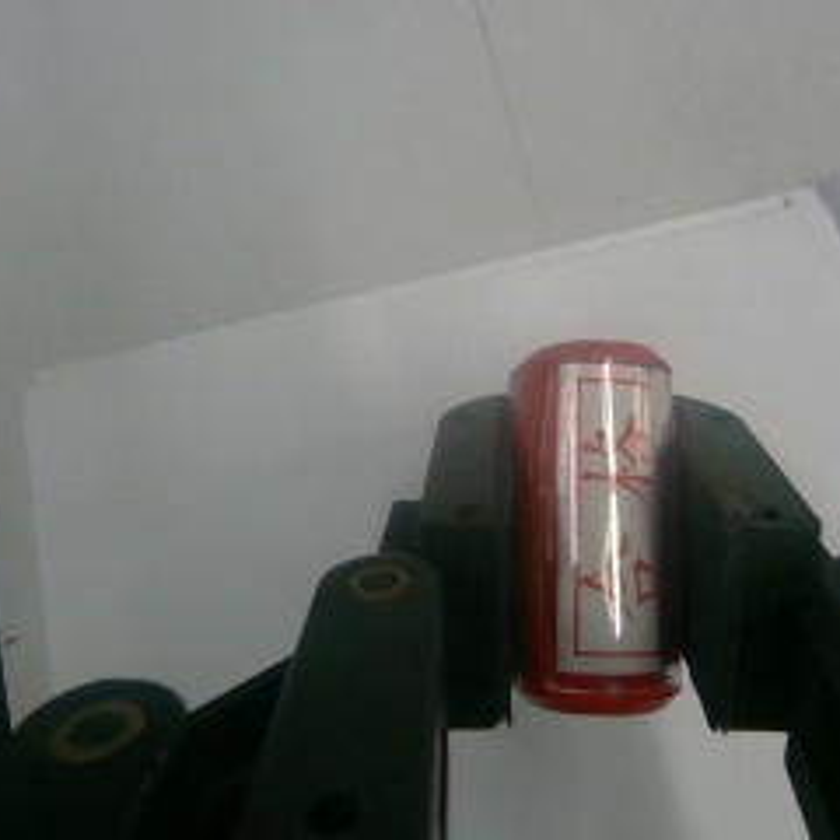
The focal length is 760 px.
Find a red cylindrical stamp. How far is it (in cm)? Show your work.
Location: (593, 386)
Endpoints: (590, 344), (598, 712)
Apparent size = sqrt((598 - 590)**2 + (712 - 344)**2) = 368 px
Actual size ~ 4.2 cm
Distance from the camera = focal length * actual size / apparent size = 760 * 4.2 / 368 = 8.7 cm
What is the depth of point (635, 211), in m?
0.144
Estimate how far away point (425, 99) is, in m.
0.147
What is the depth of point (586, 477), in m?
0.088
